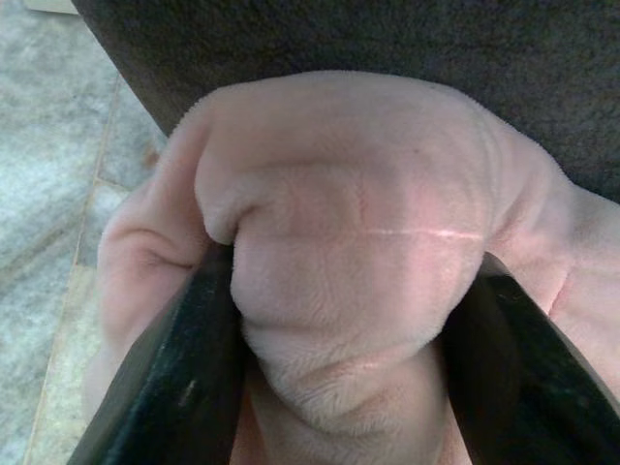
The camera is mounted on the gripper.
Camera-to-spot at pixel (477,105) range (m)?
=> 0.084 meters
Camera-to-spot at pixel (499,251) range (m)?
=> 0.094 meters
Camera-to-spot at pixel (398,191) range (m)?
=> 0.060 meters
